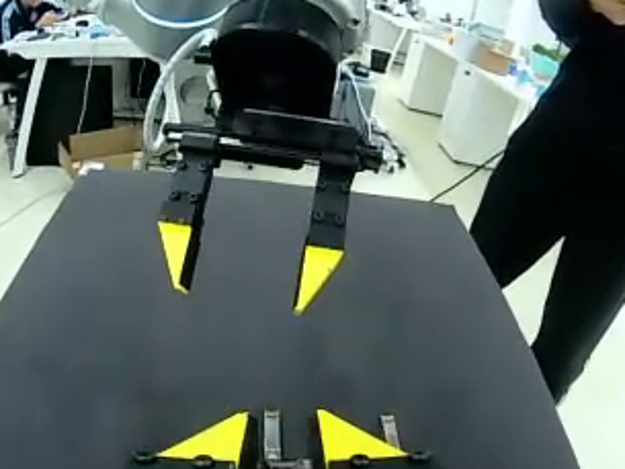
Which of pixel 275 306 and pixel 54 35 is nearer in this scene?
pixel 275 306

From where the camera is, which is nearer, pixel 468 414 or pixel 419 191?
pixel 468 414

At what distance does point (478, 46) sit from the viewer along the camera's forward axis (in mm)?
2774

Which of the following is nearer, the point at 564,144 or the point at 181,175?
the point at 181,175

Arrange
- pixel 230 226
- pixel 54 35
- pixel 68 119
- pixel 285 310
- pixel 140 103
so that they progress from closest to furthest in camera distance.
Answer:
pixel 285 310 → pixel 230 226 → pixel 54 35 → pixel 68 119 → pixel 140 103

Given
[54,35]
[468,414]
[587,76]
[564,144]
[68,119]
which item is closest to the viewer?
[468,414]

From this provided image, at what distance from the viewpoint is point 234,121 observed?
251 mm

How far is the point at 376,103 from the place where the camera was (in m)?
3.846

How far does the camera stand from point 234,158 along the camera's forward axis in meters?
0.272

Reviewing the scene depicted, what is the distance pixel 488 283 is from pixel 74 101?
87.68 inches

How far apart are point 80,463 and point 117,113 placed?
109.28 inches

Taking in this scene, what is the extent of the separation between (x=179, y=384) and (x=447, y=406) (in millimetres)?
279

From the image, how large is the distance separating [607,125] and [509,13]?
595.0cm

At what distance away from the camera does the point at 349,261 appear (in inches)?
23.36

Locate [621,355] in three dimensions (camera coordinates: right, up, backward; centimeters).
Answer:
(149.5, -55.1, -163.6)

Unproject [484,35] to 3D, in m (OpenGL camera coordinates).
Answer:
(1.291, 1.503, -2.831)

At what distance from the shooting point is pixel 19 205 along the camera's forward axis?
1813 millimetres

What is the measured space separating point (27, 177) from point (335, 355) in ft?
7.508

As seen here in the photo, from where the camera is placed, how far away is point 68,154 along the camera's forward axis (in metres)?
1.954

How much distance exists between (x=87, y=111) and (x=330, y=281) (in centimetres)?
211.7

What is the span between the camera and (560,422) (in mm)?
409

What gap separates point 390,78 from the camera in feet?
15.468

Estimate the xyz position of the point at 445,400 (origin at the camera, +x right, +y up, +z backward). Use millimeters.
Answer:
(144, -175, -425)
